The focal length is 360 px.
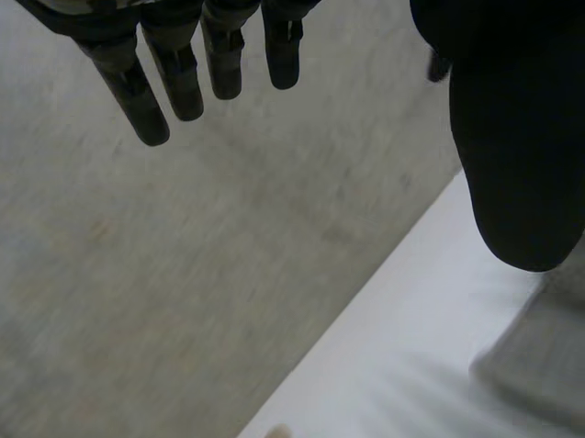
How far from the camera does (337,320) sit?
64.8 centimetres

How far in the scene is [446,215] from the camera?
601mm

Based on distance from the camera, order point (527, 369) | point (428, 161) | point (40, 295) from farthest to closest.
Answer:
point (428, 161), point (40, 295), point (527, 369)

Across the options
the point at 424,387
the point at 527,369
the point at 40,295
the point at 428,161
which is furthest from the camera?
the point at 428,161

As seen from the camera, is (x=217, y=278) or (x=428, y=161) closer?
(x=217, y=278)

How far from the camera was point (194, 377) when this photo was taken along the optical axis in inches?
23.92

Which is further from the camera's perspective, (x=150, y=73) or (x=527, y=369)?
(x=150, y=73)

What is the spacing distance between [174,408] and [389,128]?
648 mm

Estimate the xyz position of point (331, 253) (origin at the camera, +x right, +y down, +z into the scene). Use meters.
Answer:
(0.072, 0.065, 0.674)

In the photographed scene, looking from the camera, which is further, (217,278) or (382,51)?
(382,51)

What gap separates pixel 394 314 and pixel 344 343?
102 millimetres

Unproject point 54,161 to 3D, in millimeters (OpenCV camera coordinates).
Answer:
(-403, -98, 608)

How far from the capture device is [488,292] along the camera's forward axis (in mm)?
352

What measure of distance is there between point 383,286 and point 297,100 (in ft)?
1.26

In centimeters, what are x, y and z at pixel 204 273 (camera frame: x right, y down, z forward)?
(-15.4, 9.5, 63.0)

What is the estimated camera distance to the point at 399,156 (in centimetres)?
72.1

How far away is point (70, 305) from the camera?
0.59m

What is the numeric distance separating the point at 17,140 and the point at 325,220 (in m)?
0.55

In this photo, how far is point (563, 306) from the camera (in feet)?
0.88

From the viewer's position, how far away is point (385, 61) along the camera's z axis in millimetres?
739

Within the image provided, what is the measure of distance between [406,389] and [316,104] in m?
0.53

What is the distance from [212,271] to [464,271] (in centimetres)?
40.4

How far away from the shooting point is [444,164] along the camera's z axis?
0.74 metres
